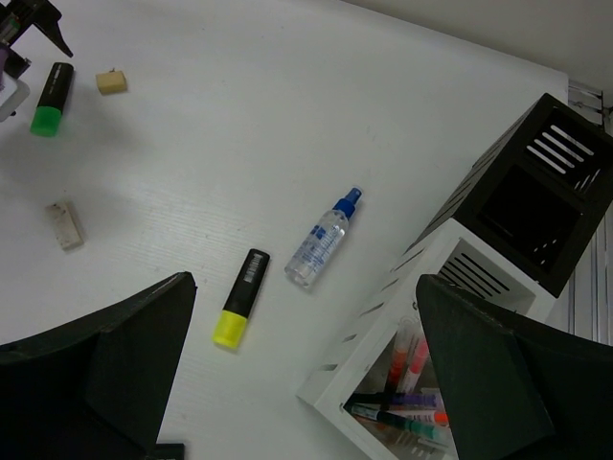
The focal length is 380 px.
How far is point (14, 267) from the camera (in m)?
0.386
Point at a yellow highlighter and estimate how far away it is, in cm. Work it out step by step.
Location: (241, 299)
Edge pixels: (223, 345), (260, 251)
Apparent size = √((260 − 223)² + (345 − 251)²) = 101 px
Actual size ≈ 10.2 cm
Depth = focal length × actual size / apparent size = 380 × 10.2 / 101 = 38.4 cm
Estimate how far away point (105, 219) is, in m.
0.414
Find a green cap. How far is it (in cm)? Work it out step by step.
Location: (45, 124)
Edge pixels: (42, 135), (50, 107)
Apparent size = √((50 − 42)² + (135 − 107)²) = 29 px
Actual size ≈ 3.4 cm
Depth = focal length × actual size / apparent size = 380 × 3.4 / 29 = 44.6 cm
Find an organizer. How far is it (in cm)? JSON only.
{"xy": [510, 213], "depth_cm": 38.8}
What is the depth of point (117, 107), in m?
0.466
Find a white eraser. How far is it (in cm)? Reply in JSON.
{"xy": [67, 232], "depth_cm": 39.4}
